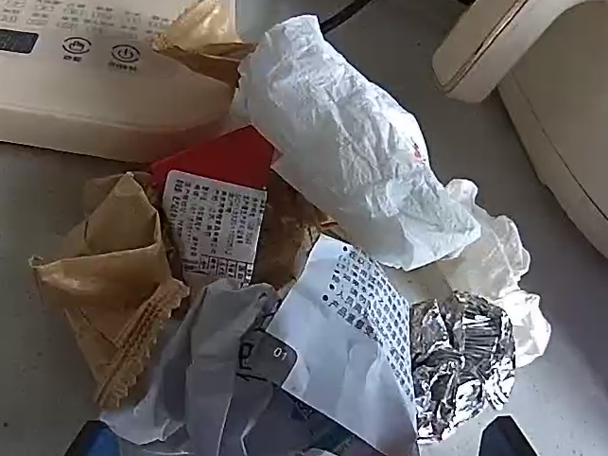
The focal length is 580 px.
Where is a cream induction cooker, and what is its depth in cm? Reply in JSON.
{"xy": [23, 11], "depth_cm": 18.4}
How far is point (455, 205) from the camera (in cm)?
13.3
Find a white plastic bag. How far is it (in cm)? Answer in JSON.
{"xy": [353, 152], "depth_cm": 13.1}
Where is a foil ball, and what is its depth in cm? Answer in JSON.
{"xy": [462, 352], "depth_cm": 15.5}
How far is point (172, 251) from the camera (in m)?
0.15
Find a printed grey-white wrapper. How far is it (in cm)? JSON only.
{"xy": [286, 370], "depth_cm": 10.9}
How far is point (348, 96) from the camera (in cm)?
13.6
